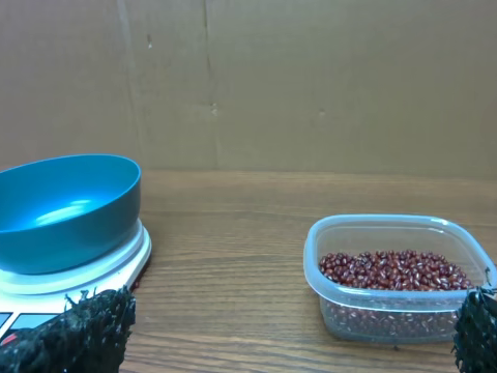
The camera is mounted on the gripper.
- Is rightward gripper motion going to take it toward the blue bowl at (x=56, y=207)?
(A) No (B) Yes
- A
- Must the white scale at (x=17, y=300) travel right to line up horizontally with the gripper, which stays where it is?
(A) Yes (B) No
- A
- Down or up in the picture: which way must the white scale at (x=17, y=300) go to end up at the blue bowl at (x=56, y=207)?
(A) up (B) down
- A
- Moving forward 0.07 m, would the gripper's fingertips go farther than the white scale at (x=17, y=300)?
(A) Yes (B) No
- B
